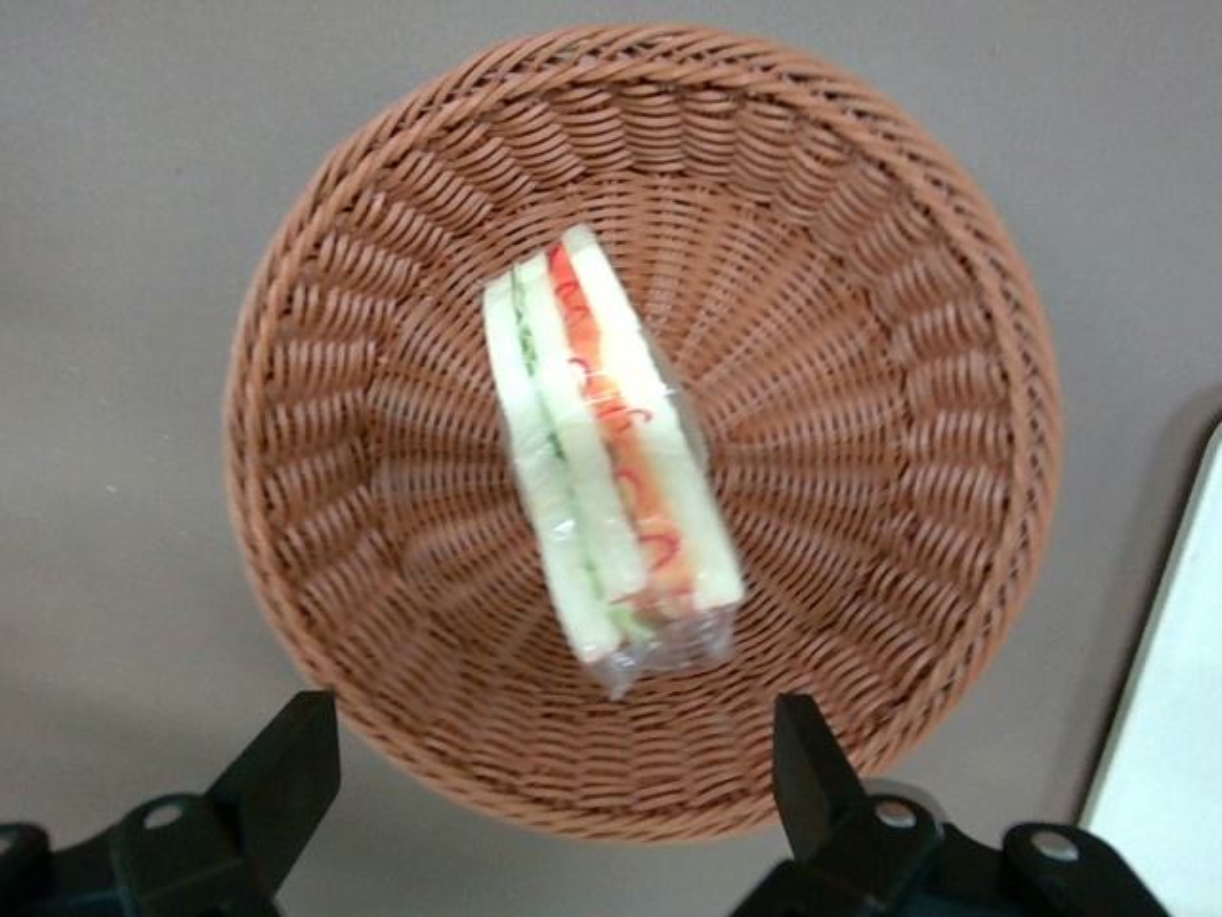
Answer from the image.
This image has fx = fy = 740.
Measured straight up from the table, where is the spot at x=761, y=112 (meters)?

0.049 m

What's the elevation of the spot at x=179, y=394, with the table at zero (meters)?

0.000 m

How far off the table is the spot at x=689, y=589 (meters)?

0.128 m

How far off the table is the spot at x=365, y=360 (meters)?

0.015 m

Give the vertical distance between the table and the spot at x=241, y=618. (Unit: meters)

0.000 m

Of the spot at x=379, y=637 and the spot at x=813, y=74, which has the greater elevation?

The spot at x=813, y=74

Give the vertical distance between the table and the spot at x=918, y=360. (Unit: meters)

0.024 m

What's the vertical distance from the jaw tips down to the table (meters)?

0.159 m

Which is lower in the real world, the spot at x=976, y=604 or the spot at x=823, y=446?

The spot at x=823, y=446

